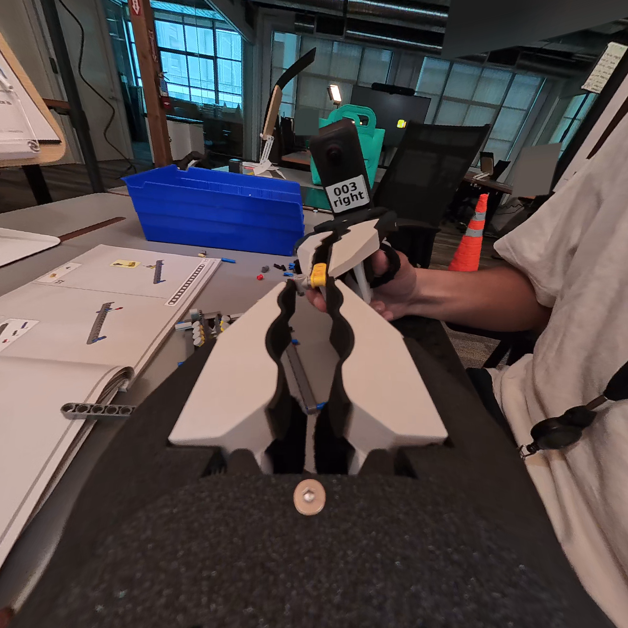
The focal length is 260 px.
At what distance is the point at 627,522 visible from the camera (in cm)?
16.4

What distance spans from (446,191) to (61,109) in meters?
2.094

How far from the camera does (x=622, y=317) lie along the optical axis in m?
0.202

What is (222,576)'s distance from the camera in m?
0.041

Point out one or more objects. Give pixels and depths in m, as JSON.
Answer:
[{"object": "loose pins", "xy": [266, 269], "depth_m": 0.433}]

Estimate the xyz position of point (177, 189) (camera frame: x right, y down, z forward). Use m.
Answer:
(-0.218, -0.198, 0.420)

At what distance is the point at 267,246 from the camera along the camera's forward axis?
1.608 ft

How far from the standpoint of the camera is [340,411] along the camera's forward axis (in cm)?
7.7

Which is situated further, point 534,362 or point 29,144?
point 29,144

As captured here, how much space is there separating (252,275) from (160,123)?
178.33 inches

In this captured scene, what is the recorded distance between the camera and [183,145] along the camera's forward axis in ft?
14.804

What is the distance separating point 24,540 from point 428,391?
22.2 cm

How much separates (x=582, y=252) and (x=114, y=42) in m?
6.818

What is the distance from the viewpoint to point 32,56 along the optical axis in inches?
124.60

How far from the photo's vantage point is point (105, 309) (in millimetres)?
299

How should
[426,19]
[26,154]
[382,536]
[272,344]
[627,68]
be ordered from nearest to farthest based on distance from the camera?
[382,536]
[272,344]
[26,154]
[627,68]
[426,19]

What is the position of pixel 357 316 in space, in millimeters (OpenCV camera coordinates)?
(18, 1, 108)

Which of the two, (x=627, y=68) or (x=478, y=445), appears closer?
(x=478, y=445)
